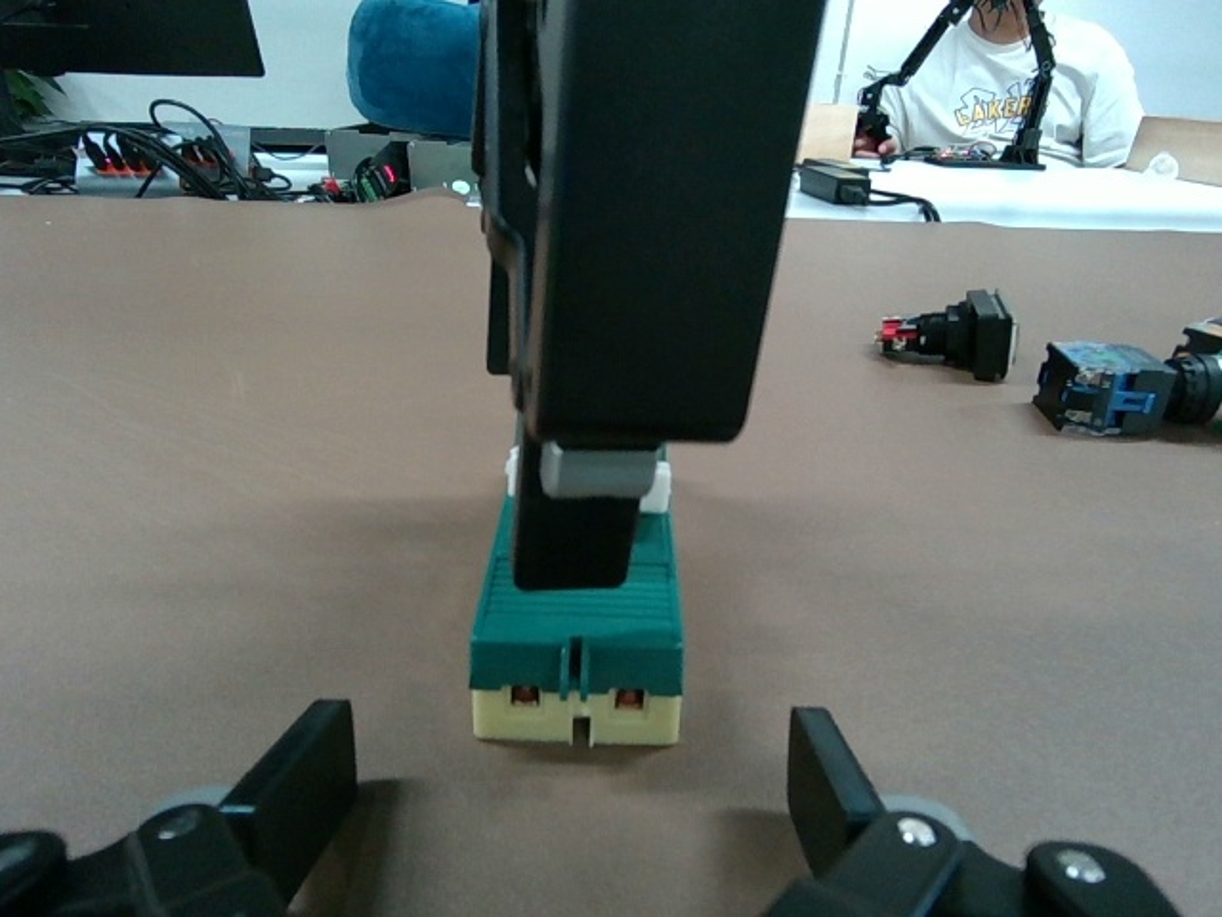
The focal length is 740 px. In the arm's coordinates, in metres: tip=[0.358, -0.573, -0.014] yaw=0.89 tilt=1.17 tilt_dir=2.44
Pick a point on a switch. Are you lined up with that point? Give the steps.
Switch: at (577, 640)
Going straight down, the gripper lands at: (570, 746)
Gap right in the image ≈ 0.002 m
Gap up in the image ≈ -0.004 m
Image right, in the arm's axes = (cos(yaw), sin(yaw)) = (cos(0.89), sin(0.89)) = (0.629, 0.777)
Image up, in the arm's axes = (-sin(yaw), cos(yaw)) = (-0.777, 0.629)
Move = gap right · image right + gap up · image up = 0.002 · (0.629, 0.777) + (-0.004) · (-0.777, 0.629) = (0.004, -0.001) m
Target = tip + move = (0.358, -0.573) + (0.004, -0.001) = (0.362, -0.574) m
Distance to move = √(0.004² + (-0.001)²) = 0.004 m
Lined up (within 0.02 m)? 0.004 < 0.02, so yes
